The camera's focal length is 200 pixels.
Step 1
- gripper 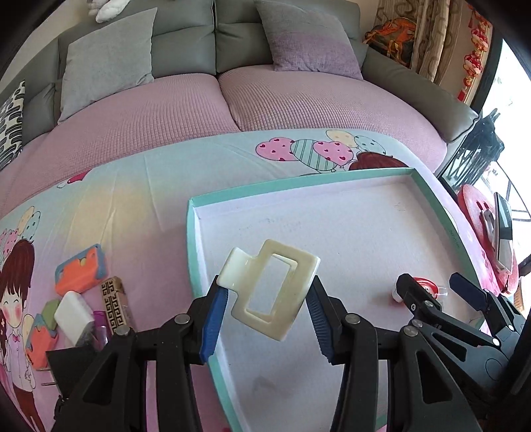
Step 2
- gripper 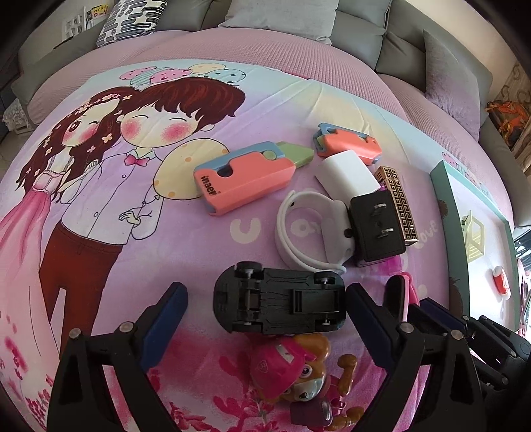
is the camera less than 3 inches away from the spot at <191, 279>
no

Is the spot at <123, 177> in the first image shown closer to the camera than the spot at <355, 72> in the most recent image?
yes

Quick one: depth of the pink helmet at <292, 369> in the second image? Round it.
3 inches

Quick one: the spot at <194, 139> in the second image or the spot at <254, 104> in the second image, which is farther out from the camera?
the spot at <254, 104> in the second image

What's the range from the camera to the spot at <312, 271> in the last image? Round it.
5 inches

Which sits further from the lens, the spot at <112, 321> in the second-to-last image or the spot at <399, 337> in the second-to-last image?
the spot at <112, 321> in the second-to-last image

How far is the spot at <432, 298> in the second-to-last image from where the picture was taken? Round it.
4 inches

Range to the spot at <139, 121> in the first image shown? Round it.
12 inches

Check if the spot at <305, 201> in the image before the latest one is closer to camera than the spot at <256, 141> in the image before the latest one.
yes

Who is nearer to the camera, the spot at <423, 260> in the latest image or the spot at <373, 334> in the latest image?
the spot at <373, 334> in the latest image

